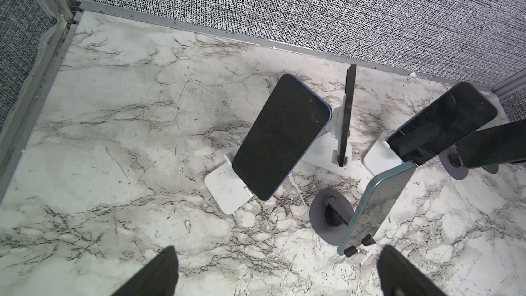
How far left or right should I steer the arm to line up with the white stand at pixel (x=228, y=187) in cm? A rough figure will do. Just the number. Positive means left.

7

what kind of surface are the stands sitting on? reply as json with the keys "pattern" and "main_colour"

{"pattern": "marble", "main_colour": "white"}

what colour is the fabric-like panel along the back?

speckled grey

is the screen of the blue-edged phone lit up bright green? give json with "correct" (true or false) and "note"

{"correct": false, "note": "the screen is dark, not lit up green"}

